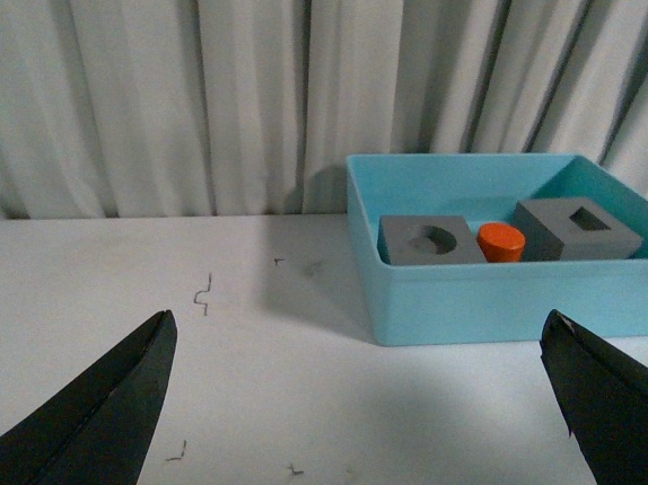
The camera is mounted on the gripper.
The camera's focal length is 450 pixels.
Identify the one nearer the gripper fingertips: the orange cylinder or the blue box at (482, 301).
The blue box
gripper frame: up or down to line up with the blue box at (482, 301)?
Down
